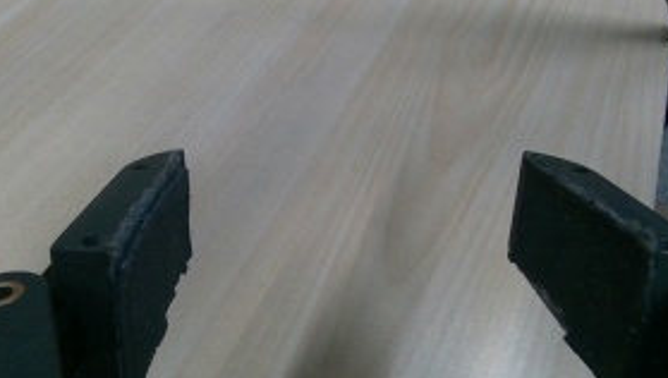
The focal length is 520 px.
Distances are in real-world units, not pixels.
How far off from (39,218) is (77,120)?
35 millimetres

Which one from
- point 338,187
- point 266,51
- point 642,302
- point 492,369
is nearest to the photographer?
point 642,302

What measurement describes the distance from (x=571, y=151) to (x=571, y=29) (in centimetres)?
6.5

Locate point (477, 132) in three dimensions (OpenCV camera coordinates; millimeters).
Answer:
(49, -20, 181)

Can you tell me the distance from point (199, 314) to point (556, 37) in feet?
0.572

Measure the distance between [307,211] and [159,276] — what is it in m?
0.077

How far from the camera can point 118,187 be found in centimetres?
8.4

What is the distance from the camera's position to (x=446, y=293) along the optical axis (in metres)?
0.150

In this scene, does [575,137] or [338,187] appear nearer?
[338,187]

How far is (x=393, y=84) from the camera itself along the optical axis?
0.186 m

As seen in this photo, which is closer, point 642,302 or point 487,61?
point 642,302

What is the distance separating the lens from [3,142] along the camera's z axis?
0.498 feet

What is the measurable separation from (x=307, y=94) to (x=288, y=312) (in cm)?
7.6

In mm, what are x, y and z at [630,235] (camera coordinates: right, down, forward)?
(41, 6, 74)

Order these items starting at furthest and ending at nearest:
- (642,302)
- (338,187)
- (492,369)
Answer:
1. (338,187)
2. (492,369)
3. (642,302)

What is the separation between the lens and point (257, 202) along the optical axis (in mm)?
155

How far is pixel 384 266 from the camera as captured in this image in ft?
0.496

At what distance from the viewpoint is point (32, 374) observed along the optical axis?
5.3cm

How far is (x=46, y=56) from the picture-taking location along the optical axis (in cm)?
17.0

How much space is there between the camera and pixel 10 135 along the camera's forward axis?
15.3 centimetres

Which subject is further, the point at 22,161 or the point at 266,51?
the point at 266,51

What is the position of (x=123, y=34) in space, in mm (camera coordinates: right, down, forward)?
(-76, -55, 179)

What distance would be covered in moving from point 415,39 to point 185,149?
0.098 metres
